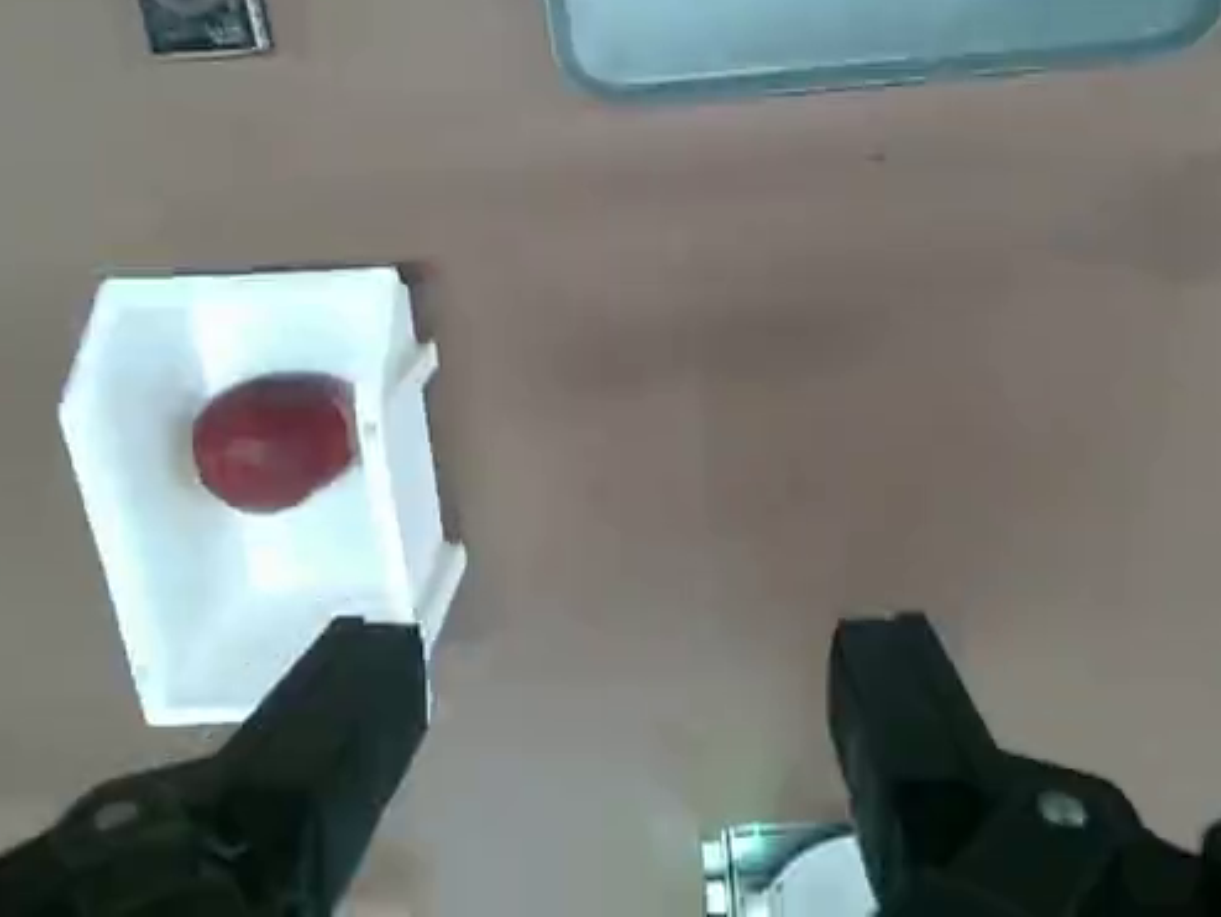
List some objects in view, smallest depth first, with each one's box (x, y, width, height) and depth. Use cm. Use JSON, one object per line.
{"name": "red fruit", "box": [193, 373, 163, 141], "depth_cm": 50.6}
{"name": "white plastic container", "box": [59, 267, 406, 460], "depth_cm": 56.7}

